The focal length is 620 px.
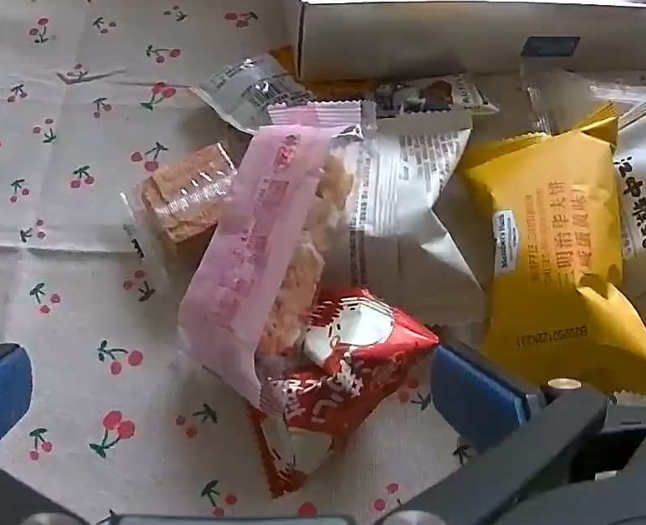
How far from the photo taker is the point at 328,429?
0.628 feet

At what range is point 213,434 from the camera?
0.211 m

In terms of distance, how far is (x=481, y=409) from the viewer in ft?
0.379

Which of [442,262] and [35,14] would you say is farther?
[35,14]

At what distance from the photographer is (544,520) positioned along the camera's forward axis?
63 millimetres

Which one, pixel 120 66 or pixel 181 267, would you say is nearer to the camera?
pixel 181 267

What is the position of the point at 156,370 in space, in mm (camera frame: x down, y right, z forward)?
(40, -60, 220)

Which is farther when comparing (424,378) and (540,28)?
(540,28)

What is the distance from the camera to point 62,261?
236 millimetres

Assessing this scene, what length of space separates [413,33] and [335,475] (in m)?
0.183

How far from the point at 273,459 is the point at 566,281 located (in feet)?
0.370

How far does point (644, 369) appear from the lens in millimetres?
178

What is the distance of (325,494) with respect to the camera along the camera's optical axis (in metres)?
0.203

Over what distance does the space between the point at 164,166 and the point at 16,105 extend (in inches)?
3.52

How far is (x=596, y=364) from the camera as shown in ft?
0.606

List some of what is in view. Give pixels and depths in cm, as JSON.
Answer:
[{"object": "large yellow packet", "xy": [556, 247], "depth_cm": 19.6}, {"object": "small red packet", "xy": [340, 380], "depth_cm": 18.8}, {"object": "pink packet", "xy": [261, 255], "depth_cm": 19.7}]

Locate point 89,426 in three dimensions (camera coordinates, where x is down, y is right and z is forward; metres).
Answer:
(0.061, -0.083, 0.207)

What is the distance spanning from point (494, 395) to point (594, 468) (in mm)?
26
